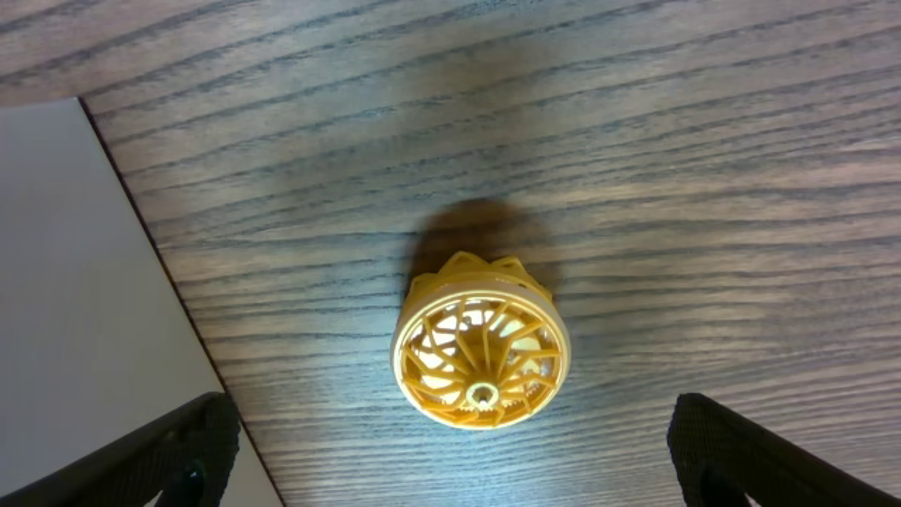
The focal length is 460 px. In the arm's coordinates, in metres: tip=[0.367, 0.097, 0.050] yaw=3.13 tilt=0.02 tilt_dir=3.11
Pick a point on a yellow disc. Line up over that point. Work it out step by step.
Yellow disc: at (480, 347)
Where the gripper would land: (443, 329)
Error right in the picture ≈ 0.010 m
Error up in the picture ≈ -0.004 m
Picture right, in the arm's axes = (cos(yaw), sin(yaw)) = (cos(3.13), sin(3.13)) = (-1.000, 0.012)
Picture up, in the arm's axes = (-sin(yaw), cos(yaw)) = (-0.012, -1.000)
Move = error right × picture right + error up × picture up = 0.010 × (-1.000, 0.012) + (-0.004) × (-0.012, -1.000) = (-0.010, 0.004) m
Goal = tip + move = (0.367, 0.097) + (-0.010, 0.004) = (0.357, 0.101) m
Distance to move = √((-0.010)² + 0.004²) = 0.011 m
Already lined up (within 0.02 m)? 0.011 < 0.02, so yes
